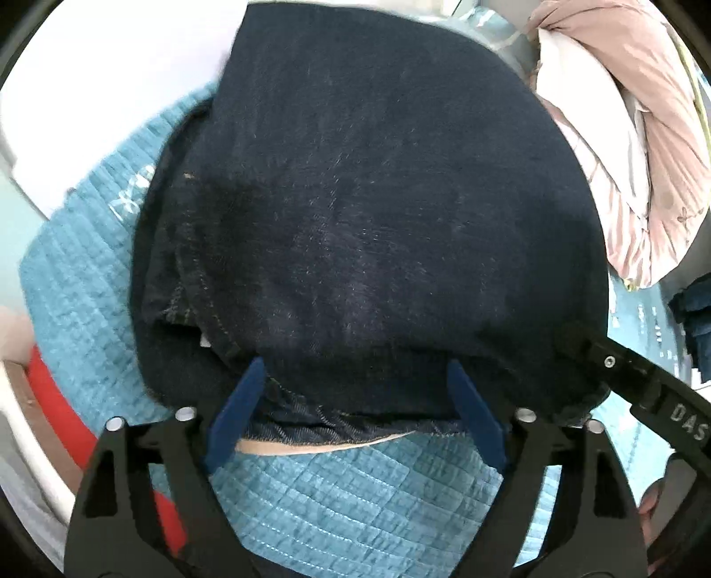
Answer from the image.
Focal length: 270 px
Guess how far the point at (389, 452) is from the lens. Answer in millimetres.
Close to 157 millimetres.
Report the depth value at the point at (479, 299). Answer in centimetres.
I'd say 11.8 centimetres.
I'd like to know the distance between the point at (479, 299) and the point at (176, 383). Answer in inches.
The distance is about 6.2 inches.
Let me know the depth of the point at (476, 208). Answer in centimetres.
Close to 12.0 centimetres.
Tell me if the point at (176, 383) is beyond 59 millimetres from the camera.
yep
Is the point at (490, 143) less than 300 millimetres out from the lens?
yep
